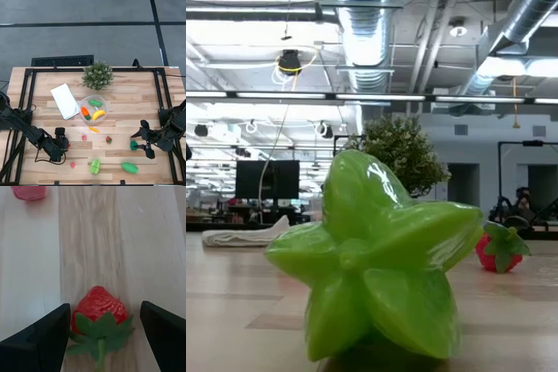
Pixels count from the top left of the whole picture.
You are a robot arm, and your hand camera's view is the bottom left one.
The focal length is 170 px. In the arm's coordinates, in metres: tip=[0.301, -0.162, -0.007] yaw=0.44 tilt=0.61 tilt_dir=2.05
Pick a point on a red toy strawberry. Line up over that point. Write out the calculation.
Red toy strawberry: pixel (98, 310)
Going straight down, the gripper lands at: (104, 310)
Offset right in the image ≈ -0.004 m
Offset up in the image ≈ -0.001 m
Image right, in the arm's axes = (cos(yaw), sin(yaw)) = (cos(0.44), sin(0.44)) = (0.905, 0.426)
Image up, in the arm's axes = (-sin(yaw), cos(yaw)) = (-0.426, 0.905)
Move = offset right · image right + offset up · image up = -0.004 · (0.905, 0.426) + (-0.001) · (-0.426, 0.905) = (-0.003, -0.003) m
Goal = tip + move = (0.301, -0.162) + (-0.003, -0.003) = (0.298, -0.165) m
Distance to move = √((-0.003)² + (-0.003)²) = 0.004 m
Lined up to begin with (within 0.02 m)? 0.004 < 0.02, so yes
